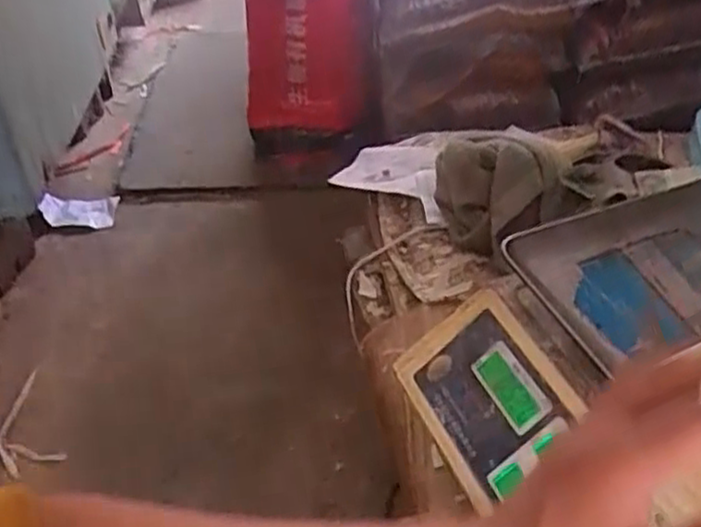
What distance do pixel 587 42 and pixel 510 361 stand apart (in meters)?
1.215

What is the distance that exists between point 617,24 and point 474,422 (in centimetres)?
129.1

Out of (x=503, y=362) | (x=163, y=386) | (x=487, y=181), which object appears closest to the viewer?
(x=503, y=362)

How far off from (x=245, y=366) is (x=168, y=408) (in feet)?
0.544

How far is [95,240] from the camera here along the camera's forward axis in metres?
1.534

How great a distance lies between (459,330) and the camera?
53.9 centimetres

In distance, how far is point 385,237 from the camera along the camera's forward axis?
30.03 inches

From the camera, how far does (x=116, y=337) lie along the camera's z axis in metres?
1.367

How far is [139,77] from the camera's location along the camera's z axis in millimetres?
2142

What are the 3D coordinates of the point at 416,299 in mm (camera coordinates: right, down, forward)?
(63, 34, 693)

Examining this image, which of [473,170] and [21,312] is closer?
[473,170]

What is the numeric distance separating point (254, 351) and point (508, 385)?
746 mm

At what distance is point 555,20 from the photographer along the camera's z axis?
147.9 cm

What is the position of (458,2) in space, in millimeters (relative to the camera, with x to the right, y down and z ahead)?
(226, -544, 1555)

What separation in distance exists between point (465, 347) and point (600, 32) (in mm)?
1218

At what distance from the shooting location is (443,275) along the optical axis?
71.0 centimetres

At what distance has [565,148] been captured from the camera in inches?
34.04

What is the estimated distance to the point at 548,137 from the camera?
88.4 cm

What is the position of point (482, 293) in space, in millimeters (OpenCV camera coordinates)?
(96, 22, 534)

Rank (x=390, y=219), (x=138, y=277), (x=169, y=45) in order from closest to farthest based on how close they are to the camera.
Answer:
1. (x=390, y=219)
2. (x=138, y=277)
3. (x=169, y=45)

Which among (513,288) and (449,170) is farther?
(449,170)

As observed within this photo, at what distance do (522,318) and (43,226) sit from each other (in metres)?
1.314

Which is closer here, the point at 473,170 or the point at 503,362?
the point at 503,362
